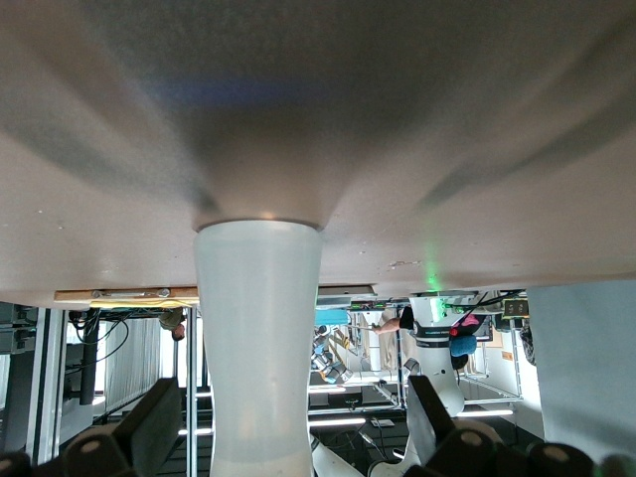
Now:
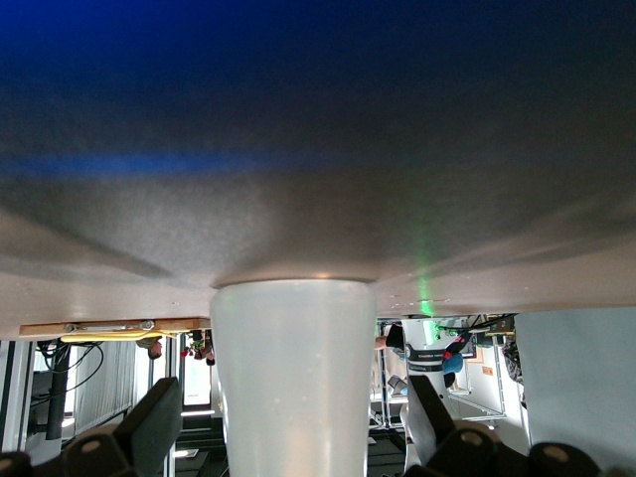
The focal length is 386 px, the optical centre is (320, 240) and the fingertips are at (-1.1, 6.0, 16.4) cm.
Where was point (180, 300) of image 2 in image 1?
[181, 254]
